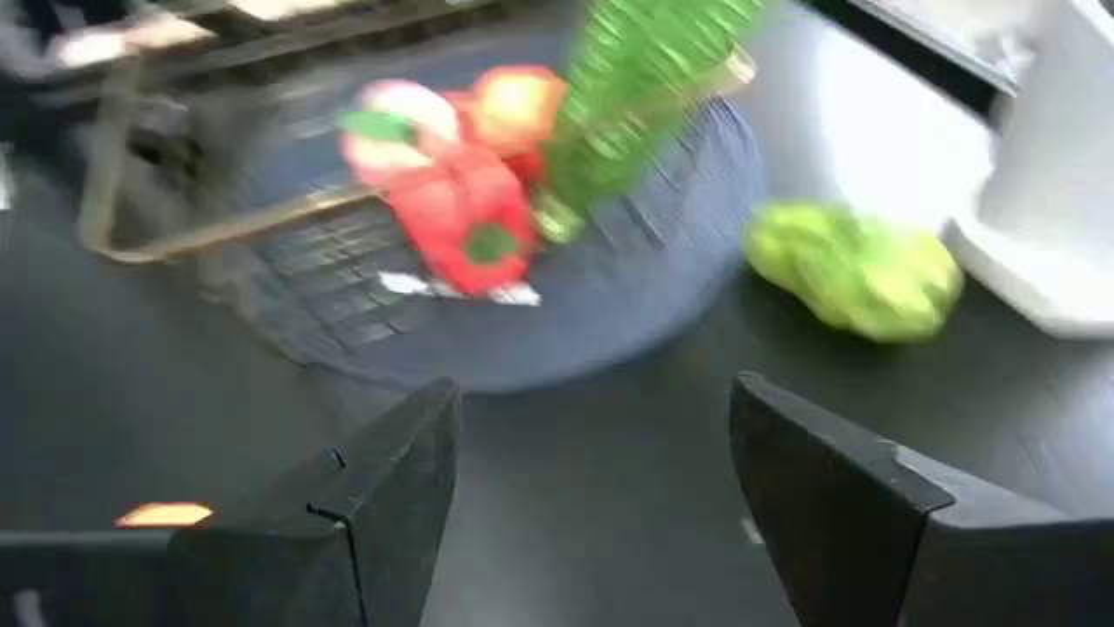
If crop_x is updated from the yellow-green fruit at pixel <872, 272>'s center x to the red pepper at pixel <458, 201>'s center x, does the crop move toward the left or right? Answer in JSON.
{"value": "left"}

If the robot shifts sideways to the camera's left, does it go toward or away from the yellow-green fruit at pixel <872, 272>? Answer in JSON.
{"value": "away from"}

